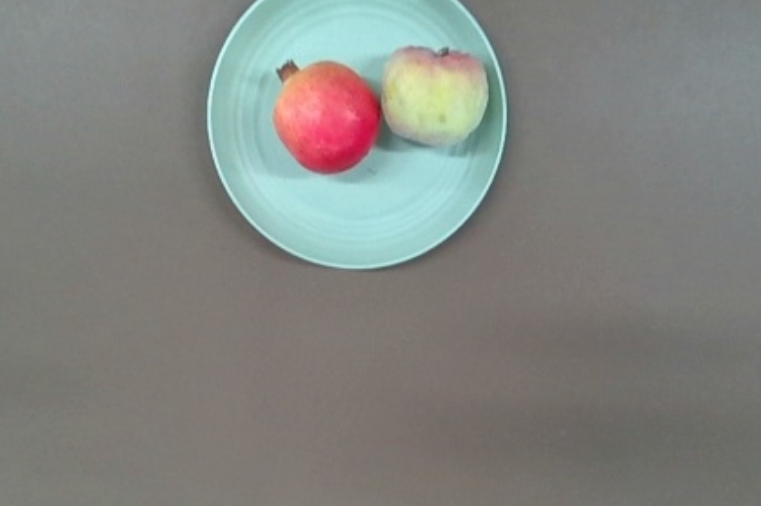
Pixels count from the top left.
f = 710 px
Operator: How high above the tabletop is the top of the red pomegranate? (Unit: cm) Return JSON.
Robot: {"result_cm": 8.2}
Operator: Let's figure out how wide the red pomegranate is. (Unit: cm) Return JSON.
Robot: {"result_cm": 7.6}
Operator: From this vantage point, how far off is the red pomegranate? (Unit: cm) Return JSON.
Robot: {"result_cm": 47.3}
